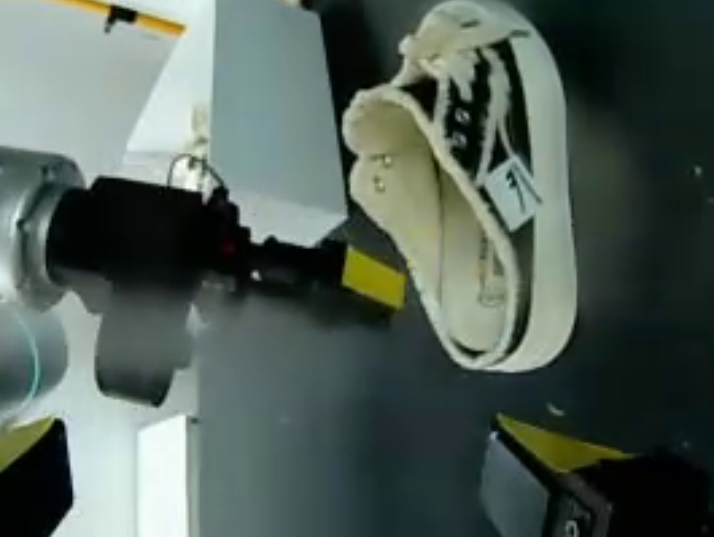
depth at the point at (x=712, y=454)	23 cm
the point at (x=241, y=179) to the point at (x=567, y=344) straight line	30 cm
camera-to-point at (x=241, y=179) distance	47 cm
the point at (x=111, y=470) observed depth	147 cm
